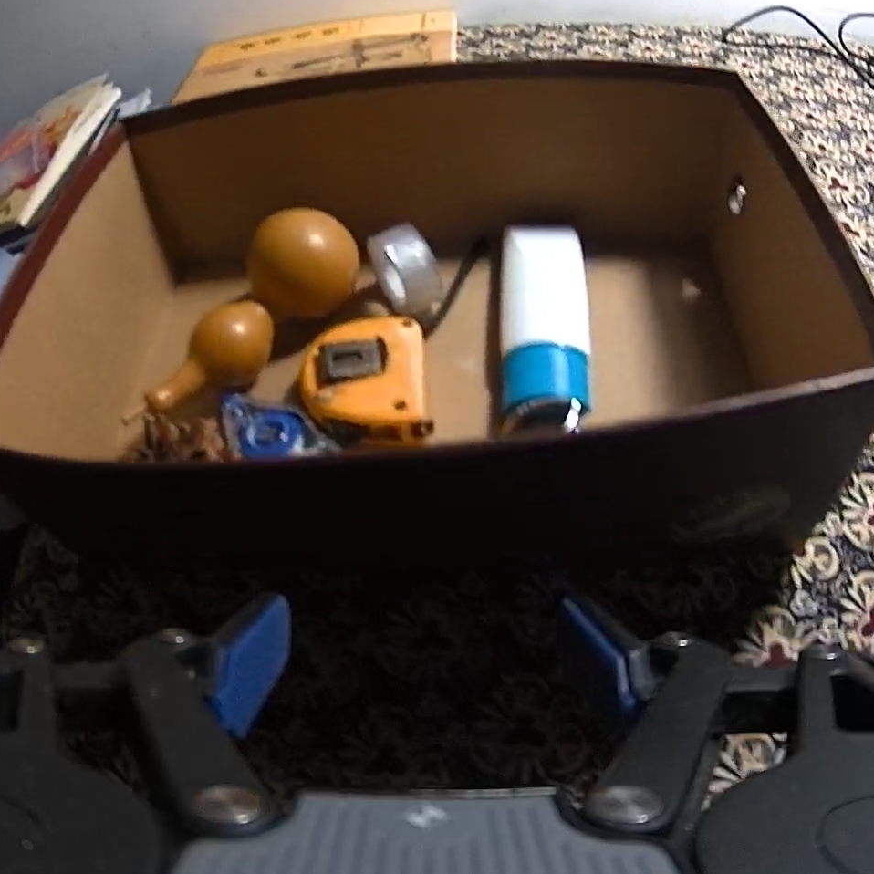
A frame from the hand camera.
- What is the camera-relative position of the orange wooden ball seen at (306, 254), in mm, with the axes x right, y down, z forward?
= (-60, -89, 310)
